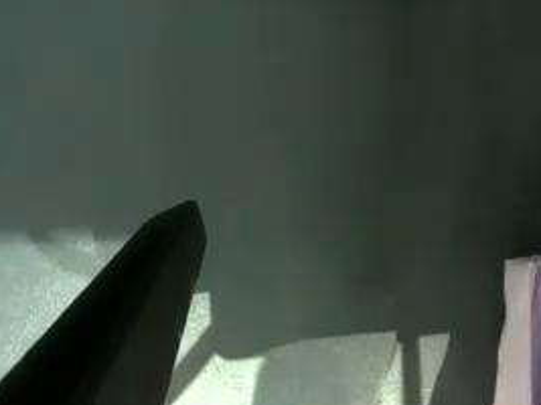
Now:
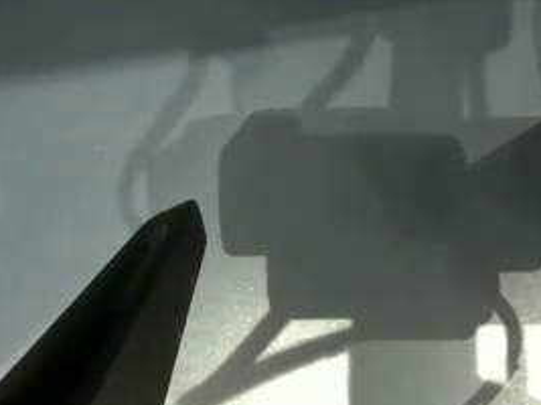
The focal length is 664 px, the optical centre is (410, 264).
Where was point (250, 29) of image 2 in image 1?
[232, 214]
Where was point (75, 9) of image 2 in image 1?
[56, 172]
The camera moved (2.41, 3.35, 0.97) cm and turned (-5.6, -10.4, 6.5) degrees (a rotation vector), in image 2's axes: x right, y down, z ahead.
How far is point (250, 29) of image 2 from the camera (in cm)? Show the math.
Same point in image 1: (232, 214)
Lens distortion: small
Without the rotation = (232, 214) rotated by (5.6, 10.4, -6.5) degrees = (347, 164)
Shift in y = 164 − 29 = 135 px
Pixels from centre = 164 − 264 = -100 px
Depth = (focal length × move down − pixels from centre × move ahead) ÷ shift = (664 × 3.35 − (-100) × 0.97) ÷ 135 = (2224.4 − (-97)) ÷ 135 = 2321.4 ÷ 135 = 17.2 cm
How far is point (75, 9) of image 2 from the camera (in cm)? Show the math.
Same point in image 1: (56, 172)
Lens distortion: small
Without the rotation = (56, 172) rotated by (5.6, 10.4, -6.5) degrees = (184, 146)
Shift in y = 146 − 9 = 137 px
Pixels from centre = 146 − 264 = -118 px
Depth = (focal length × move down − pixels from centre × move ahead) ÷ shift = (664 × 3.35 − (-118) × 0.97) ÷ 137 = (2224.4 − (-114.46)) ÷ 137 = 2338.86 ÷ 137 = 17.1 cm
